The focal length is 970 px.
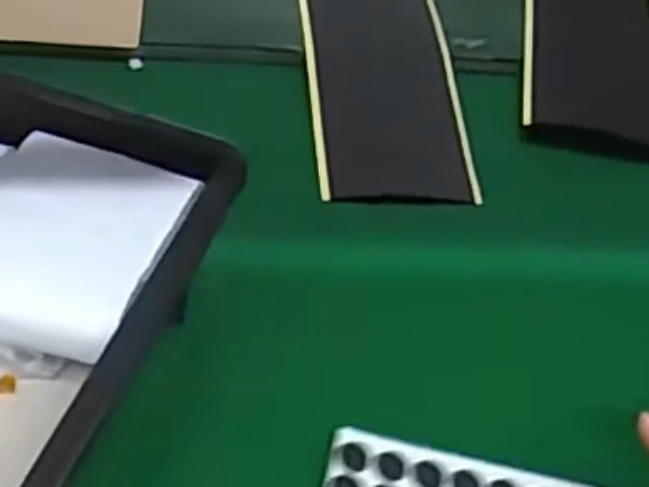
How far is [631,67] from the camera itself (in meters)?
0.79

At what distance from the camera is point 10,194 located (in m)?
0.52

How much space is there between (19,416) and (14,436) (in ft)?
0.04

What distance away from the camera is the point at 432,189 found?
0.67 m

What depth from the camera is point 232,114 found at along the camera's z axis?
27.43 inches

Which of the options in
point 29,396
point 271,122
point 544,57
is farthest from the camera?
point 544,57

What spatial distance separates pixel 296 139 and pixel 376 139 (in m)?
0.06

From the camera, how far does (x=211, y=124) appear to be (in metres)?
0.69

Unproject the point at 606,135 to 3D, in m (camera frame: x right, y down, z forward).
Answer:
(0.209, -0.080, 0.741)

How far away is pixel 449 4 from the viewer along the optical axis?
813 millimetres

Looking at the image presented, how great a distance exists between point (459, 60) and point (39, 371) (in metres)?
0.42

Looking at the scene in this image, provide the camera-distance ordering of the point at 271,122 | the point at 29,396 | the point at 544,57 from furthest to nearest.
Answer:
1. the point at 544,57
2. the point at 271,122
3. the point at 29,396

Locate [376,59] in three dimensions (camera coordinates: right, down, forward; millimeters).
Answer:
(39, -142, 752)

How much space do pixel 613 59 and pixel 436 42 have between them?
0.14 m

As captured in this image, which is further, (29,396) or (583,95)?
(583,95)

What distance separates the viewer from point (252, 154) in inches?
26.42

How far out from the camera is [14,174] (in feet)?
1.73

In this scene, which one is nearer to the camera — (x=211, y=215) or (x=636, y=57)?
(x=211, y=215)

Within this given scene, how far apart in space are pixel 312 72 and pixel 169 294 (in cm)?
29.0

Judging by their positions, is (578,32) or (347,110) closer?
(347,110)

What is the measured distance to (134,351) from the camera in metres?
0.47

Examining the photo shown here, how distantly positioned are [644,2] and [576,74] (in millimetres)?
134

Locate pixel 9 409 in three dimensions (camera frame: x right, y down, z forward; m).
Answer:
(-0.166, 0.087, 0.494)
